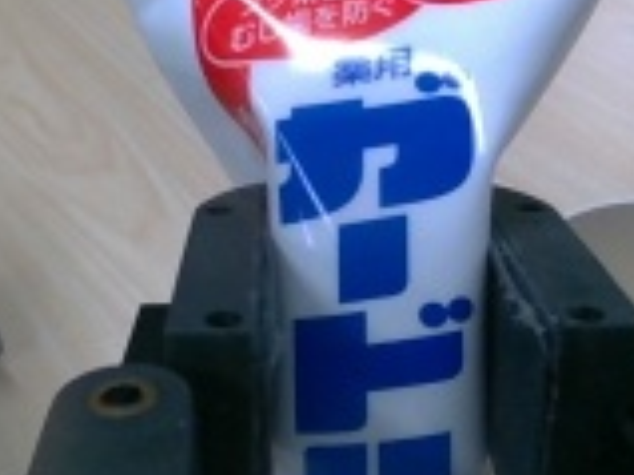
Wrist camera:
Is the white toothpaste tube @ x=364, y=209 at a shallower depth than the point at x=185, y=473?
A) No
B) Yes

A) No

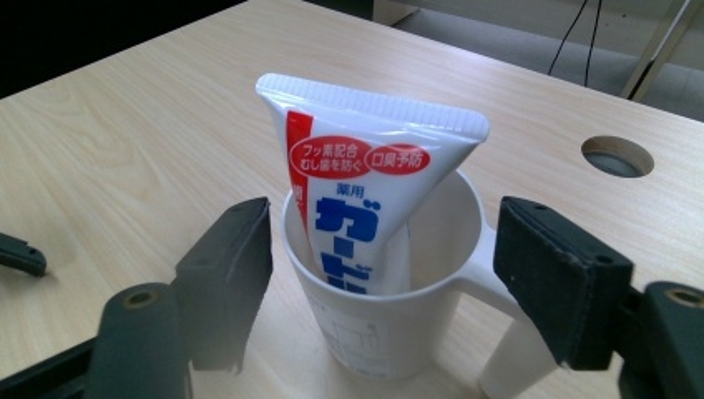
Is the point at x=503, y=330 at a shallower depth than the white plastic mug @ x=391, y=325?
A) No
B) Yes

A) No

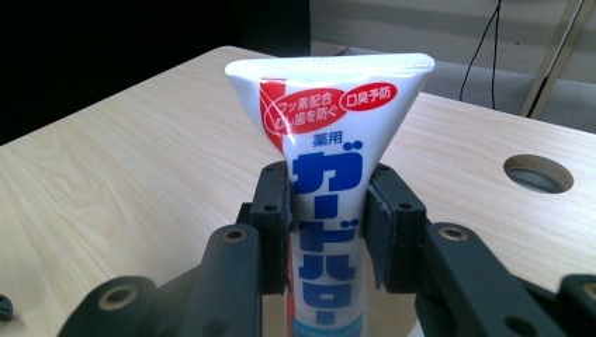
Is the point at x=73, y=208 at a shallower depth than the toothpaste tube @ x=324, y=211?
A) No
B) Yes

A) No

